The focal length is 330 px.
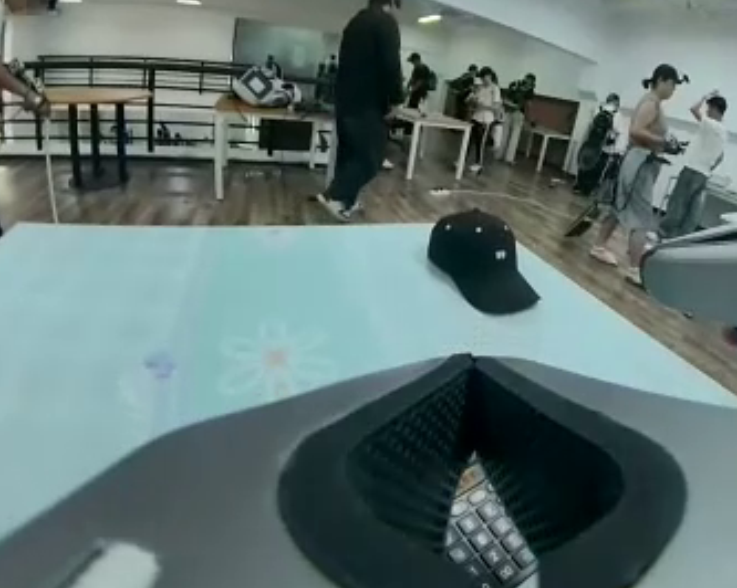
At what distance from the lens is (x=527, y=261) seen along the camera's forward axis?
2.340ft

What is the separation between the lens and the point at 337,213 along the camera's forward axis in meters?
2.607

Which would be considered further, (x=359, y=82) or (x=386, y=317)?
(x=359, y=82)

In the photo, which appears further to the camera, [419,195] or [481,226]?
[419,195]

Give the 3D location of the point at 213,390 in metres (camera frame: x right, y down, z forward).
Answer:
(-0.184, 0.117, 0.414)

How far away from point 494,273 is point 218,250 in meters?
0.528

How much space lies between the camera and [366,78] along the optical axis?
193.4 centimetres

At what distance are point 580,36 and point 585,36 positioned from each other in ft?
0.356

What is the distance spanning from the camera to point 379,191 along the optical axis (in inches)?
126.36

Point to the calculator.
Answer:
(488, 536)

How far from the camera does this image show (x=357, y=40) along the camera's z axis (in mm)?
1831

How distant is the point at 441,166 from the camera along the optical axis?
4278 millimetres

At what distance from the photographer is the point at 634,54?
303.9 centimetres

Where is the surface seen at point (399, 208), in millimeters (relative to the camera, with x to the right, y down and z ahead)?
(253, -737, 2879)

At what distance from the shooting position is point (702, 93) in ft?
7.760

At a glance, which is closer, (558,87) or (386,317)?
(386,317)

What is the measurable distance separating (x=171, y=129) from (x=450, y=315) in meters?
4.422

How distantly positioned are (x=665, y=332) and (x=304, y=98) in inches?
124.17
